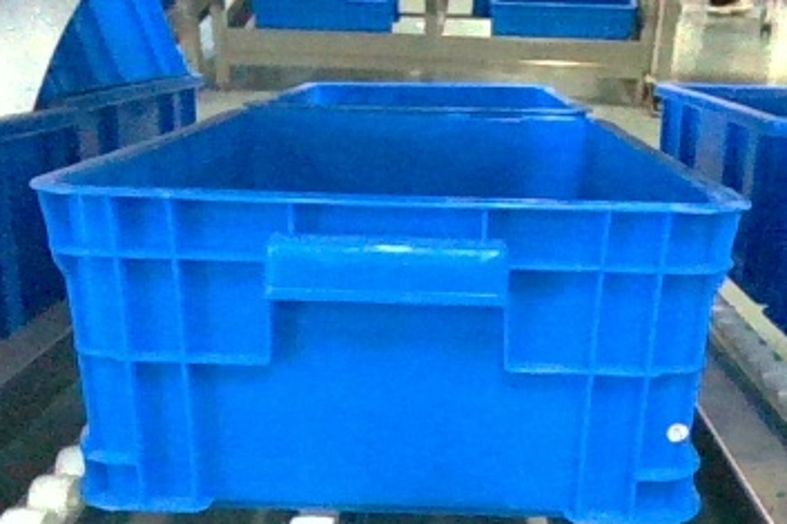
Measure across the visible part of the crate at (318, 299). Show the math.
Actual size ≈ 29.0 cm
Opposite edges: (68, 291), (710, 312)
Apparent size = √((710 − 68)² + (312 − 291)²) = 642 px
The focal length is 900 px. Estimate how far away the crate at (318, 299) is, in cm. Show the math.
Distance = focal length × actual size ÷ apparent size = 900 × 29.0 ÷ 642 = 40.7 cm
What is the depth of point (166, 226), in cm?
38.7
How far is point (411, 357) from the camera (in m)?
0.413
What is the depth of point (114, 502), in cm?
43.9
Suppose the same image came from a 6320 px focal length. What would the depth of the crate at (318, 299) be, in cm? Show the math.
Distance = focal length × actual size ÷ apparent size = 6320 × 29.0 ÷ 642 = 285.5 cm
